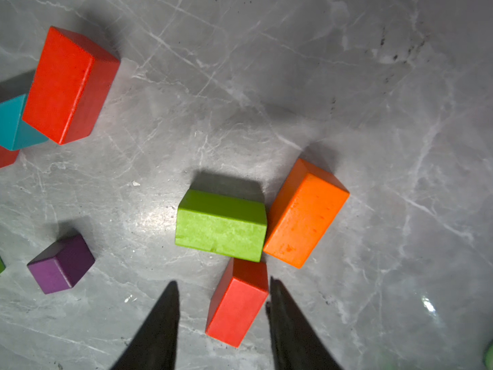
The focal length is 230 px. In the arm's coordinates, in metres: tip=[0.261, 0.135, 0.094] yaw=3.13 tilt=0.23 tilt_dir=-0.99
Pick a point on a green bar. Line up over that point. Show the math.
Green bar: pixel (221, 226)
Going straight down, the gripper lands at: (226, 221)
Gap right in the picture ≈ -0.004 m
Gap up in the picture ≈ -0.004 m
Picture right, in the arm's axes = (cos(yaw), sin(yaw)) = (cos(3.13), sin(3.13)) = (-1.000, 0.012)
Picture up, in the arm's axes = (-sin(yaw), cos(yaw)) = (-0.012, -1.000)
Move = gap right * picture right + gap up * picture up = -0.004 * (-1.000, 0.012) + (-0.004) * (-0.012, -1.000) = (0.004, 0.004) m
Target = tip + move = (0.261, 0.135) + (0.004, 0.004) = (0.265, 0.139) m
Distance to move = sqrt(0.004^2 + 0.004^2) = 0.006 m
Lined up before the move (within 0.02 m)? 0.006 < 0.02, so yes
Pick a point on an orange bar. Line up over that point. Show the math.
Orange bar: pixel (305, 212)
Going straight down, the gripper lands at: (226, 221)
Gap right in the picture ≈ 0.049 m
Gap up in the picture ≈ 0.010 m
Picture right, in the arm's axes = (cos(yaw), sin(yaw)) = (cos(3.13), sin(3.13)) = (-1.000, 0.012)
Picture up, in the arm's axes = (-sin(yaw), cos(yaw)) = (-0.012, -1.000)
Move = gap right * picture right + gap up * picture up = 0.049 * (-1.000, 0.012) + 0.010 * (-0.012, -1.000) = (-0.049, -0.009) m
Target = tip + move = (0.261, 0.135) + (-0.049, -0.009) = (0.212, 0.126) m
Distance to move = sqrt((-0.049)^2 + (-0.009)^2) = 0.050 m
Lined up before the move (within 0.02 m)? 0.050 >= 0.02, so no
